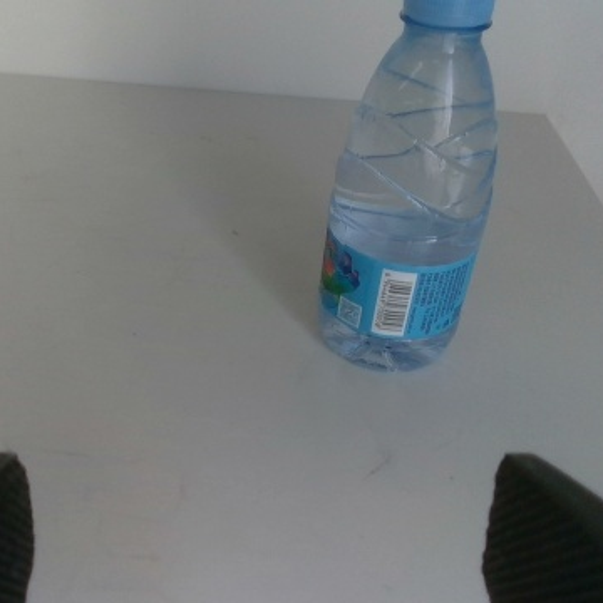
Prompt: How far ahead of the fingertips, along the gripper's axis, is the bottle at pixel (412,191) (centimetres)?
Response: Roughly 18.3 centimetres.

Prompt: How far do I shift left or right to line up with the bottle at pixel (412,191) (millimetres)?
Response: About 65 millimetres to the right, I think.

